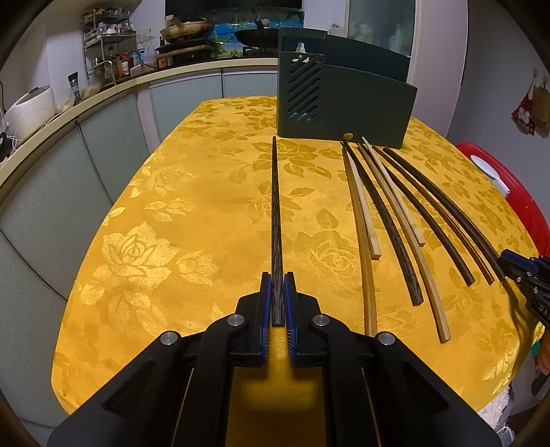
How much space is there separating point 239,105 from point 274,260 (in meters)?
0.42

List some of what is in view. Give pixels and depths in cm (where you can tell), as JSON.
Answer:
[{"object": "dark green utensil holder", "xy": [344, 103], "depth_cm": 24.4}, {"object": "dark grey chopstick", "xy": [275, 206], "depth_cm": 17.9}, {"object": "kitchen counter", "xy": [86, 106]}]

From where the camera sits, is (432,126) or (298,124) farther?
(432,126)

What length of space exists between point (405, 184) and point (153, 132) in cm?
113.4

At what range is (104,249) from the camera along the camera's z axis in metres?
0.14

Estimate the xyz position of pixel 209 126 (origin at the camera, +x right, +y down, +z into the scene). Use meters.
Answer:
(-0.113, -0.176, 0.324)

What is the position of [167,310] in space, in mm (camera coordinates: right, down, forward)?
(-68, 51, 114)

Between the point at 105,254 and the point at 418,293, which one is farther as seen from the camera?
the point at 105,254

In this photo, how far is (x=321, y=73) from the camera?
213mm

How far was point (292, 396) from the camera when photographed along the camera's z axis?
0.08 metres

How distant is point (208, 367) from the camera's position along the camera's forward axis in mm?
50

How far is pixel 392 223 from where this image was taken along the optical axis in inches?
6.44

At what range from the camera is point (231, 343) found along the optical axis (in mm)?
66

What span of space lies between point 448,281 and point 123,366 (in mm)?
242

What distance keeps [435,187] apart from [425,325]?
0.631 ft

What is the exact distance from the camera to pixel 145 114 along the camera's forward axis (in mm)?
812

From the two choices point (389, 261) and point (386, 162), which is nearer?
point (389, 261)

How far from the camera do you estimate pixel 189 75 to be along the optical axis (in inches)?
28.17
